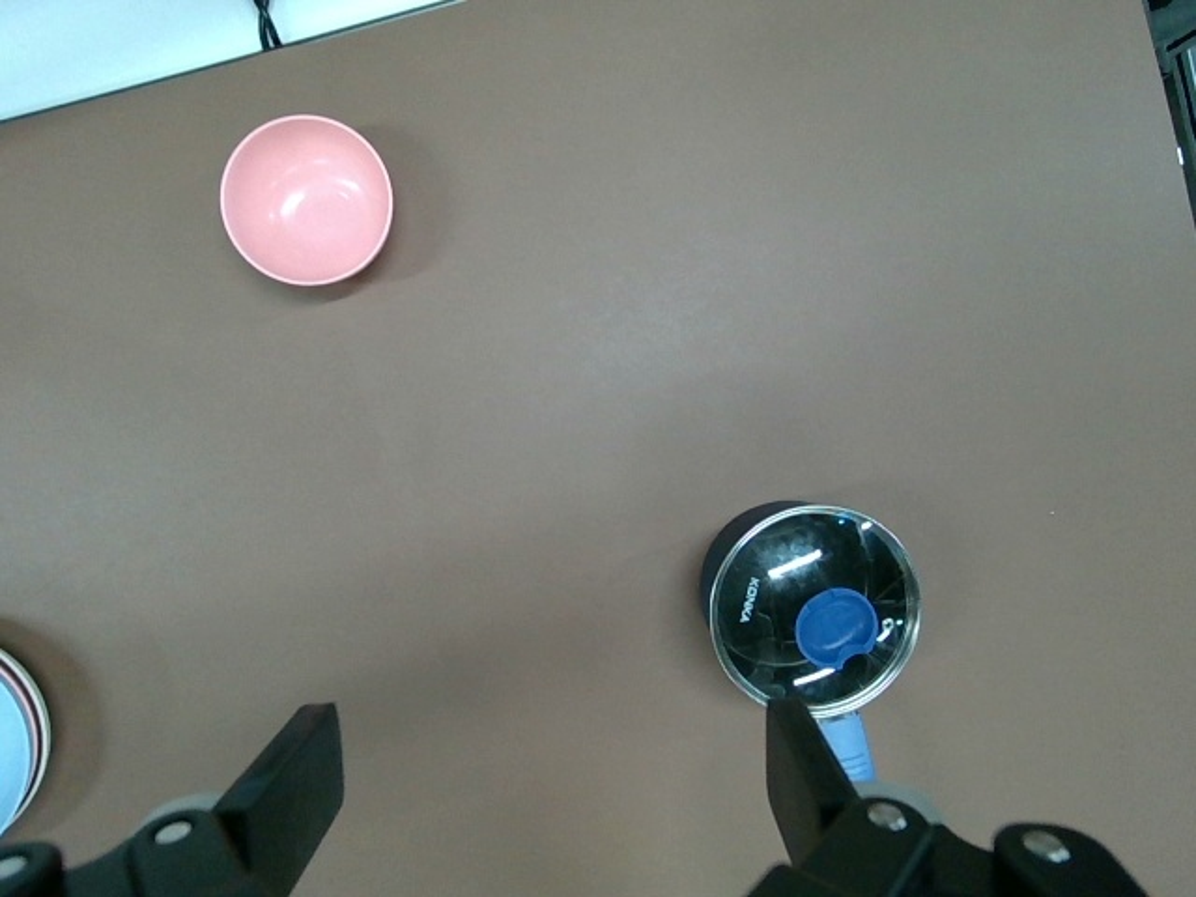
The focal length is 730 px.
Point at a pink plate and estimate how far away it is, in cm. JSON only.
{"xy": [305, 187], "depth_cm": 62.5}
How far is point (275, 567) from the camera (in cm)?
64.3
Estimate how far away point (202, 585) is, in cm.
64.2
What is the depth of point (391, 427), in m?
0.64
